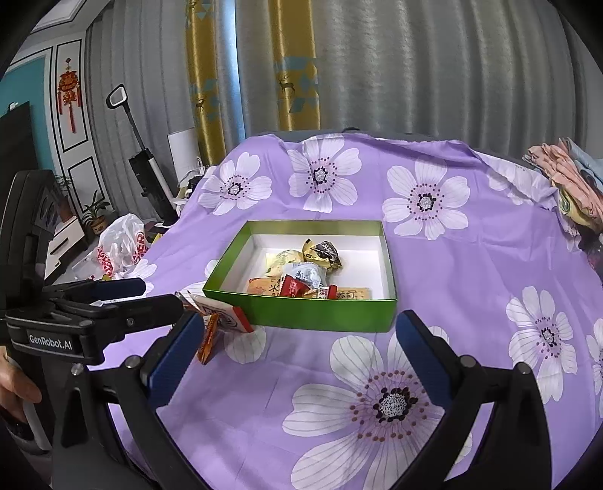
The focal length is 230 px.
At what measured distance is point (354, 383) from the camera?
0.241 metres

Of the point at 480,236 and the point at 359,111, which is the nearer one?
the point at 480,236

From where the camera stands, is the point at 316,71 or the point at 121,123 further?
the point at 121,123

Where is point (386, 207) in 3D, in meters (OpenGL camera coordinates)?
(0.219, 0.101, -0.573)

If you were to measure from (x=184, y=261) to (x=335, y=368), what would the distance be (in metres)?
0.388

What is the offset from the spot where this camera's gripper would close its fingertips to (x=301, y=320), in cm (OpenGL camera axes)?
(-0.3, -6.5, -17.9)

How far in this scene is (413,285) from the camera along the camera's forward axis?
36.3 cm

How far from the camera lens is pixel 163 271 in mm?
444

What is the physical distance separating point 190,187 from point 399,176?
74.0 cm

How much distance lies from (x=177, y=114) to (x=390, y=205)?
1.338 meters

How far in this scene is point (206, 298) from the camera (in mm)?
297

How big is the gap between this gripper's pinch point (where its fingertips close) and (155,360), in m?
0.085

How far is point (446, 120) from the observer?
0.752 metres

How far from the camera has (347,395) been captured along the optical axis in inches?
9.01

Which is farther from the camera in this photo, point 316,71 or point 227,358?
point 316,71

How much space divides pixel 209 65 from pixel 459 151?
49.23 inches

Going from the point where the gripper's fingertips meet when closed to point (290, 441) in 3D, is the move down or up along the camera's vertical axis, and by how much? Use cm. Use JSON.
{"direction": "down", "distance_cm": 17.6}

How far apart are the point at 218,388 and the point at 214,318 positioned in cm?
9.8

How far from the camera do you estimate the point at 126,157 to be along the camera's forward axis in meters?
1.400

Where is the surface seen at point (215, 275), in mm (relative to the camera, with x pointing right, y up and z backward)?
(-137, -45, -342)

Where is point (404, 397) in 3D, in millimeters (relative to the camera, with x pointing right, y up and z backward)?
(121, -179, -212)

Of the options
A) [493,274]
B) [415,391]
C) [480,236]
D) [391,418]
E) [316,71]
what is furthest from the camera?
[316,71]

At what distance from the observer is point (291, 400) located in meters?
0.231

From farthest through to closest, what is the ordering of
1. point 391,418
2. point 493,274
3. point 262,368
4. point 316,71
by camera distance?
point 316,71, point 493,274, point 262,368, point 391,418

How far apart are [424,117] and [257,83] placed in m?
0.789

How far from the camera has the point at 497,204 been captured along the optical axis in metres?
0.408

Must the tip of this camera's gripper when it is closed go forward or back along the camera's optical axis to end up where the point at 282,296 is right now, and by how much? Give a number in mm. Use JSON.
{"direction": "forward", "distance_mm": 157}
